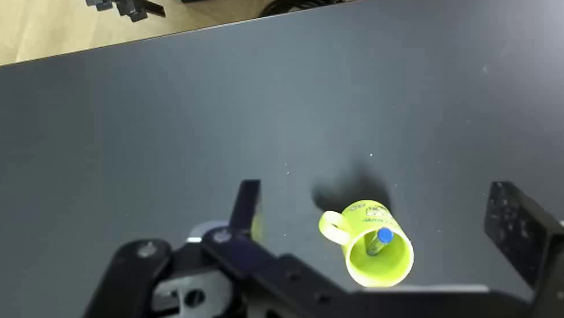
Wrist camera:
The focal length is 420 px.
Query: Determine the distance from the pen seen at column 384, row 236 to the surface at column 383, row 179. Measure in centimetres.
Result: 12.3 centimetres
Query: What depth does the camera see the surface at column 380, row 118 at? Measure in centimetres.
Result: 58.4 centimetres
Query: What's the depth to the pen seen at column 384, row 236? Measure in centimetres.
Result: 50.7 centimetres
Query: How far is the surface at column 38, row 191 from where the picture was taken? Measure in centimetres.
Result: 60.0 centimetres
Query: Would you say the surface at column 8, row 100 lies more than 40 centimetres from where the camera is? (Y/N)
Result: Y
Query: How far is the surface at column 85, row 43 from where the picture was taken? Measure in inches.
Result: 55.3 inches
